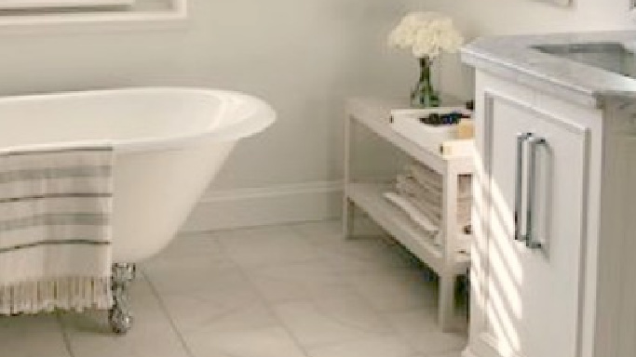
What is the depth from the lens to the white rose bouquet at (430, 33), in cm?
391.2
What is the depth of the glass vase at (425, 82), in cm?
401.2
